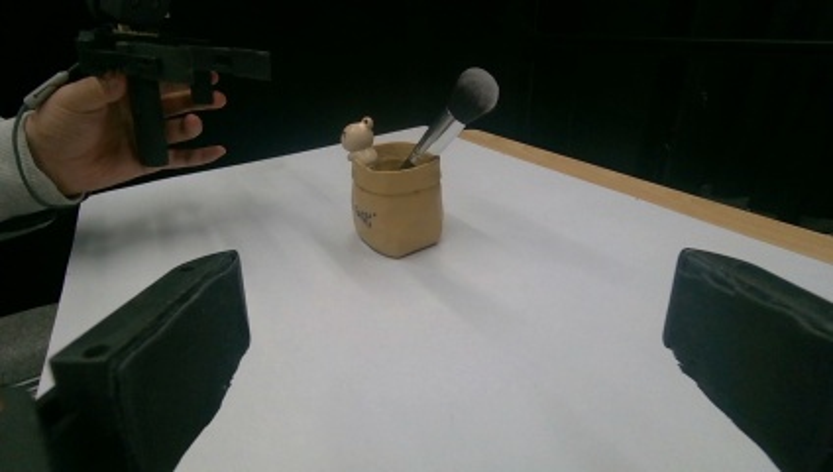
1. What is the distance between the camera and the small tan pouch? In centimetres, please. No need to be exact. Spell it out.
Thirty-three centimetres.
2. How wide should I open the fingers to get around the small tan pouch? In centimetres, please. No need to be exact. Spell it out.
Seven centimetres.
